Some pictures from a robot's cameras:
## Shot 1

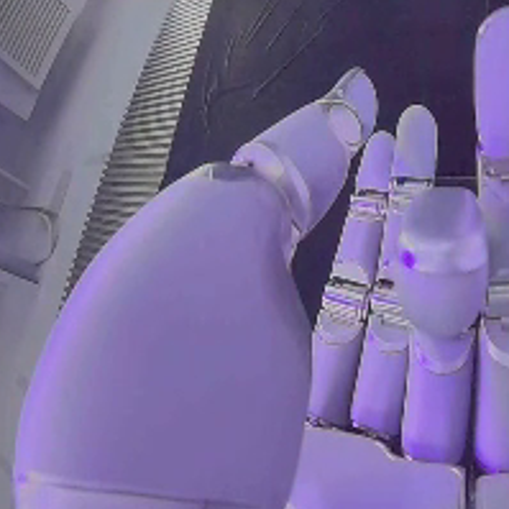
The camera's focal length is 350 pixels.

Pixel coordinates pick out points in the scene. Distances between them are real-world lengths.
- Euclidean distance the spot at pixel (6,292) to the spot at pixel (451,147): 1.857 m.
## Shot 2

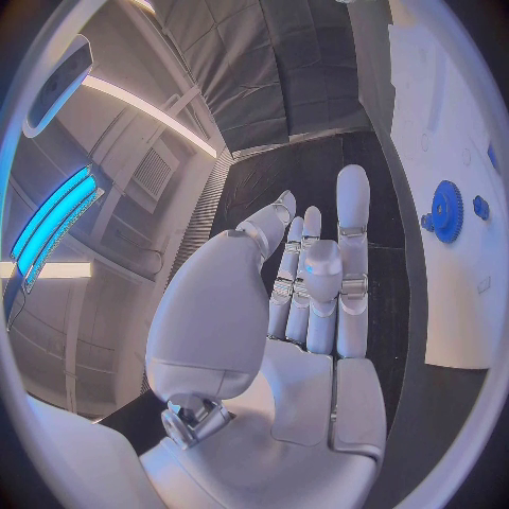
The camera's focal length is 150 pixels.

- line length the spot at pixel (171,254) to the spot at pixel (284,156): 1.437 m.
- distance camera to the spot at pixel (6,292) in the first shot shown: 1.457 m.
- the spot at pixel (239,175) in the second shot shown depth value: 1.257 m.
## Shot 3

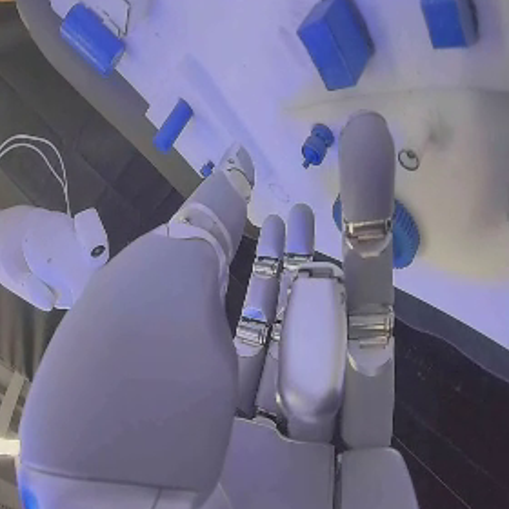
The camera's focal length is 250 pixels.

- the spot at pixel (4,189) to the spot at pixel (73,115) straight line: 0.466 m.
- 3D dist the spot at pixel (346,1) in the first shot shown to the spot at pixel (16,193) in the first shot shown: 1.653 m.
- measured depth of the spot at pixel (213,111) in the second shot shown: 1.018 m.
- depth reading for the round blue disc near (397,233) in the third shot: 0.132 m.
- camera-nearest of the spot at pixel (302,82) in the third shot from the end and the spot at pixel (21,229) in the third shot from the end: The spot at pixel (302,82) in the third shot from the end.
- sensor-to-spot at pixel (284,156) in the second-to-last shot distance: 1.067 m.
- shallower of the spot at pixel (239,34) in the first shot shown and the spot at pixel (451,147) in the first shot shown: The spot at pixel (451,147) in the first shot shown.
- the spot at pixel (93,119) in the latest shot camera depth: 1.002 m.
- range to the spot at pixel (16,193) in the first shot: 1.526 m.
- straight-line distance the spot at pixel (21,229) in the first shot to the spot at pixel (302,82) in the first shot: 1.466 m.
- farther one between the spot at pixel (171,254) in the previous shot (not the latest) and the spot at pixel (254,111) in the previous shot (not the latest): The spot at pixel (171,254) in the previous shot (not the latest).
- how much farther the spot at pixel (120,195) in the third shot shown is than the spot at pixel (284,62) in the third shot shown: 1.025 m.
